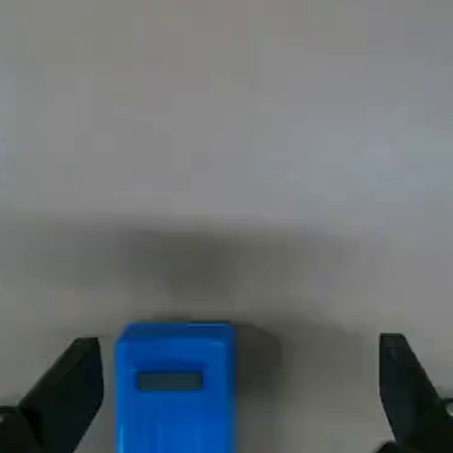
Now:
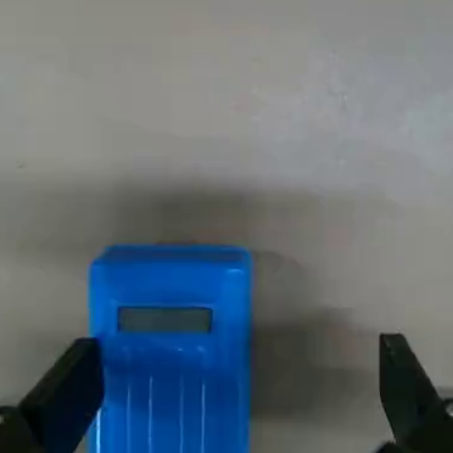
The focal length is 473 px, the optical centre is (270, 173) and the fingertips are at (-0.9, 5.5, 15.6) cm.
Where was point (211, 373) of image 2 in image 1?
[202, 418]
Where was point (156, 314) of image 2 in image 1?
[162, 377]
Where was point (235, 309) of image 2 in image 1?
[219, 371]
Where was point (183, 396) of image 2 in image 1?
[182, 435]
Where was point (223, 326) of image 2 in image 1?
[211, 384]
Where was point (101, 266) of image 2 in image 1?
[123, 343]
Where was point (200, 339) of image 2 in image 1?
[194, 394]
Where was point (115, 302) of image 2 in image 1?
[133, 368]
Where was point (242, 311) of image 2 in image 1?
[225, 372]
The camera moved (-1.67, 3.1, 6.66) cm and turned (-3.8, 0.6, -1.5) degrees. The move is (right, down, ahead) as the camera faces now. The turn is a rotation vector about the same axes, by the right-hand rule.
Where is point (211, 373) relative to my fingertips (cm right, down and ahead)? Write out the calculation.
Same point in image 1: (202, 418)
Lens distortion: small
Without the rotation = (202, 418) rotated by (3.8, -0.6, 1.5) degrees = (193, 378)
Disparity in x = 193 - 211 = -18 px
Pixels from centre = 193 - 270 = -77 px
Depth = (focal length * move right - pixels from centre * move ahead) / disparity = (473 * (-1.67) - (-77) * 6.66) / (-18) = (-789.91 - (-512.82)) / (-18) = -277.09 / (-18) = 15.4 cm
Right of the camera = (x - centre x) * depth / focal length = (211 - 270) * 15.4 / 473 = -1.9 cm
Down from the camera = (y - centre y) * depth / focal length = (373 - 173) * 15.4 / 473 = 6.5 cm
Offset = (right, down, depth) - fingertips = (-1.9, 6.5, 15.4) - (-0.9, 5.5, 15.6) = (-1.0, 1.0, -0.2) cm
If I closed now, would that point be between the fingertips? maybe
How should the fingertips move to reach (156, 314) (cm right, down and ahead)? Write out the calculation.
Same point in image 1: (162, 377)
Lens distortion: small, but the parallax is too slight for a reliable depth
Depth by eye: about 15.1 cm
Right of the camera = (x - centre x) * depth / focal length = (156 - 270) * 15.1 / 473 = -3.6 cm
Down from the camera = (y - centre y) * depth / focal length = (314 - 173) * 15.1 / 473 = 4.5 cm
Offset = (right, down, depth) - fingertips = (-3.6, 4.5, 15.1) - (-0.9, 5.5, 15.6) = (-2.7, -1.0, -0.5) cm
If I closed now, would that point be between the fingertips? maybe
